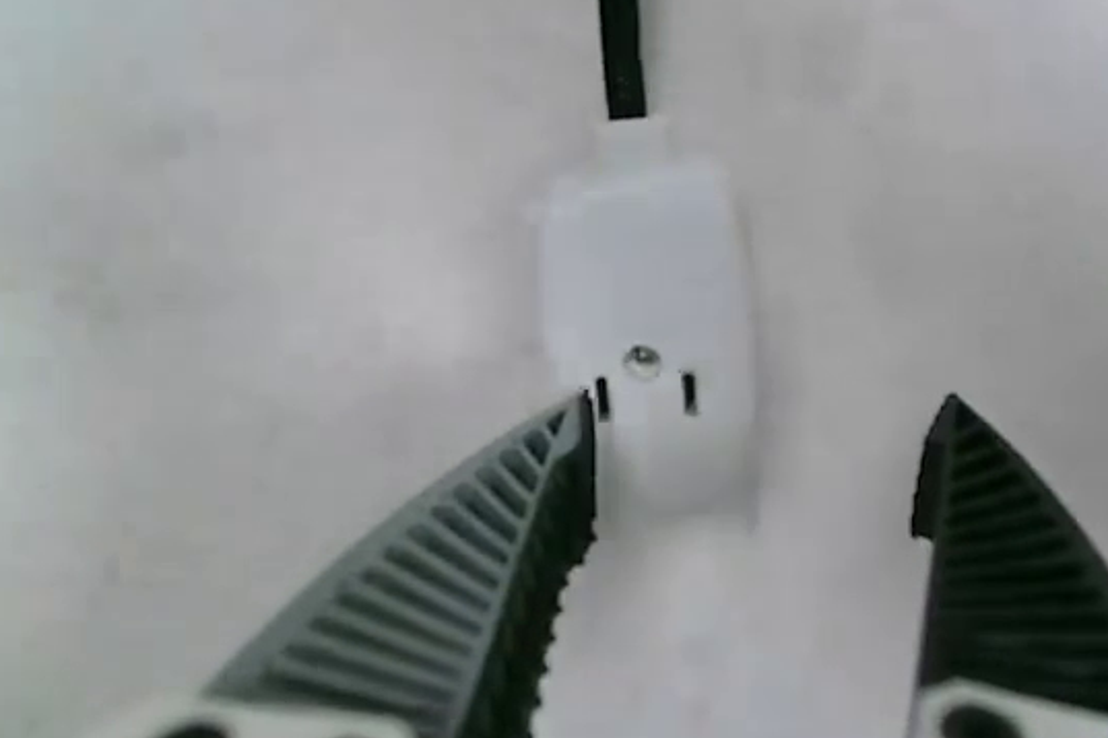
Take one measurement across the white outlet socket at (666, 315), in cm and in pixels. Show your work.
Physical size ≈ 3.2 cm
Opposite edges: (543, 330), (752, 305)
Size in pixels = √((752 - 543)² + (330 - 305)²) = 210 px
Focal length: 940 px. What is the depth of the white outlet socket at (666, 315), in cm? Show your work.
Depth = focal length × physical size / size in pixels = 940 × 3.2 / 210 = 14.3 cm
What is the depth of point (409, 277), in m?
0.141
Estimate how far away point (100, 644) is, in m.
0.173
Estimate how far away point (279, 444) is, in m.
0.154
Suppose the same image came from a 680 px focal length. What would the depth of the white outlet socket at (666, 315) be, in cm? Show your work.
Depth = focal length × physical size / size in pixels = 680 × 3.2 / 210 = 10.4 cm
